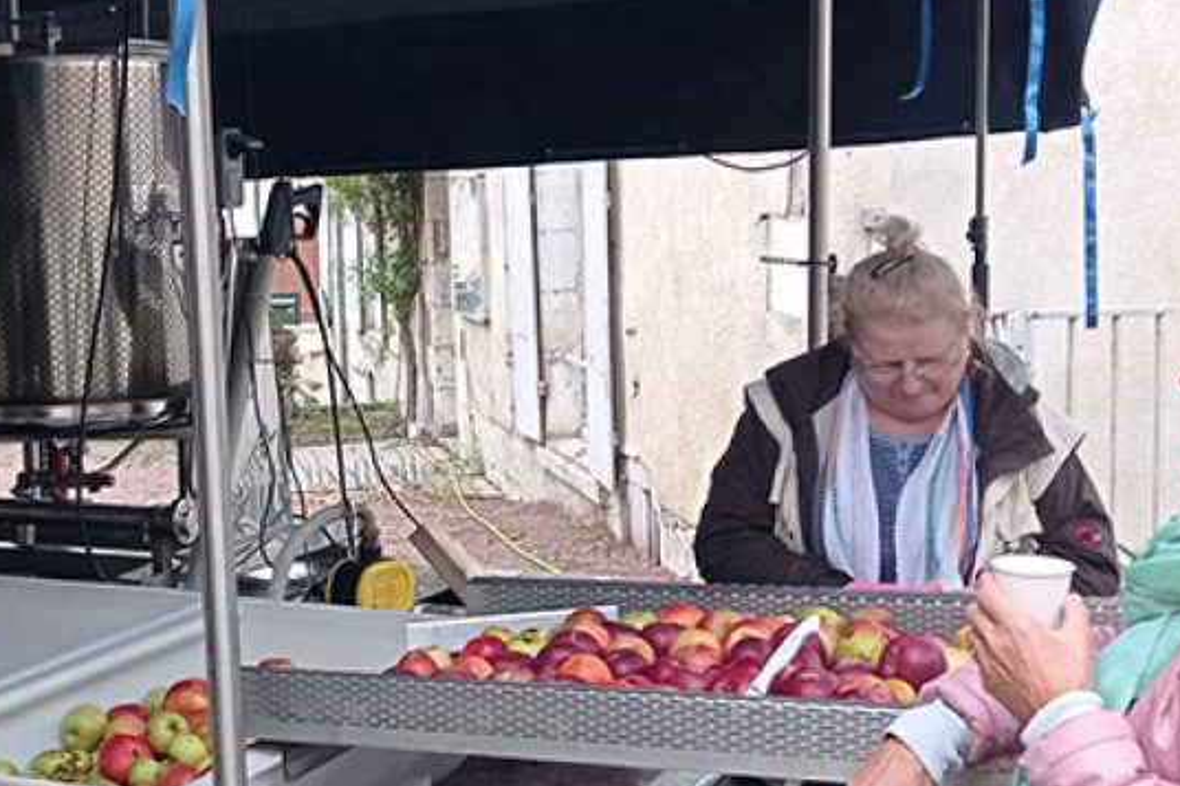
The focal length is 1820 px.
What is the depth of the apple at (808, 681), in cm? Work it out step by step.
Opposite edges: (774, 681), (838, 686)
True size ≈ 8.1 cm
Size in the image = √((838 - 774)² + (686 - 681)²) = 64 px
Depth = focal length × true size / size in the image = 1820 × 8.1 / 64 = 230.3 cm
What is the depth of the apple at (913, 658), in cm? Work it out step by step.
Opposite edges: (879, 661), (949, 661)
True size ≈ 9.4 cm
Size in the image = 949 - 879 = 70 px
Depth = focal length × true size / size in the image = 1820 × 9.4 / 70 = 244.4 cm
